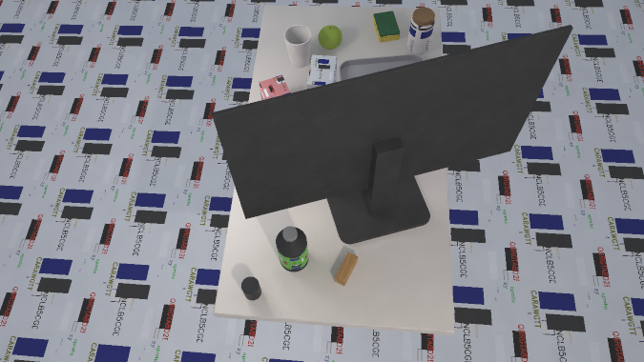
Tell me the distance from the viewpoint to the jar @ (421, 30).
Answer: I'd say 4.9 ft.
Can you tell how far the monitor @ (377, 130) is from the camera?
Answer: 3.5 ft or so.
Tell me how far into the scene the cylinder @ (251, 288) sits, measured from the camera.
Answer: That's 3.9 ft.
